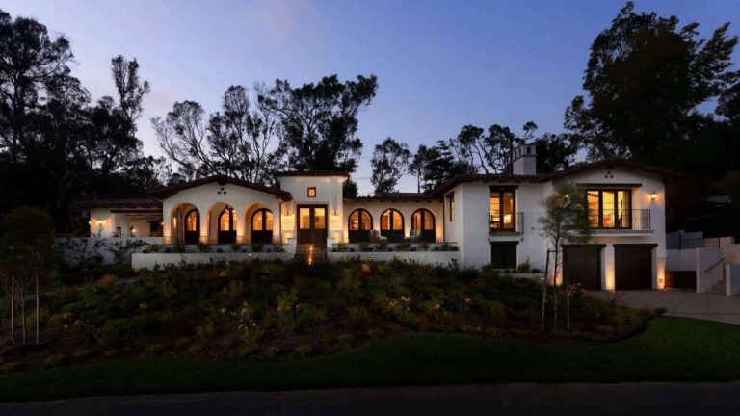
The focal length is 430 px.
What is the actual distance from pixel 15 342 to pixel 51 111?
2457cm

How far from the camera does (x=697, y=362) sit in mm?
7812

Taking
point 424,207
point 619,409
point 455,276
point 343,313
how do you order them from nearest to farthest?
1. point 619,409
2. point 343,313
3. point 455,276
4. point 424,207

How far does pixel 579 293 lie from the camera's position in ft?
41.8

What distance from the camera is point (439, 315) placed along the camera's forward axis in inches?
417

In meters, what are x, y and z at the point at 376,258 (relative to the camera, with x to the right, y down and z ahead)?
(0.27, 2.17, 18.52)

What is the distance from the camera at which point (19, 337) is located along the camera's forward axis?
32.2ft

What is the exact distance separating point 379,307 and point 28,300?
442 inches

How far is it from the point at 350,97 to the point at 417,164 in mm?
11977

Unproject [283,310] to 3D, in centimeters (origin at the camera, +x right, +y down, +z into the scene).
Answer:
(-204, 243, 1022)

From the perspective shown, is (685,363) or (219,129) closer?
(685,363)

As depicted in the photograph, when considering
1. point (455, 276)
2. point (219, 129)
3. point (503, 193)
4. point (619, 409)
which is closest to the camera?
point (619, 409)

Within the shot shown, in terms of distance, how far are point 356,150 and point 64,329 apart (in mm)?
28846

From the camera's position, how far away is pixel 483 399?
630cm

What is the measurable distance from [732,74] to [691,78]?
200 cm

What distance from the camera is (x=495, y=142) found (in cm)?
4459

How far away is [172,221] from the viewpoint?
21.3 meters

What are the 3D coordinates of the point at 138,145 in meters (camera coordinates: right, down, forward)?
(-18.02, -4.83, 33.56)

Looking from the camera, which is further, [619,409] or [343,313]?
[343,313]

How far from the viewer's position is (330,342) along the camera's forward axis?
893 cm

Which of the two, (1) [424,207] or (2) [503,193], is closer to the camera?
(2) [503,193]

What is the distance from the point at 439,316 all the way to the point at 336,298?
9.19 feet

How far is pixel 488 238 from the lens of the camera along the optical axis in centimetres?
1916
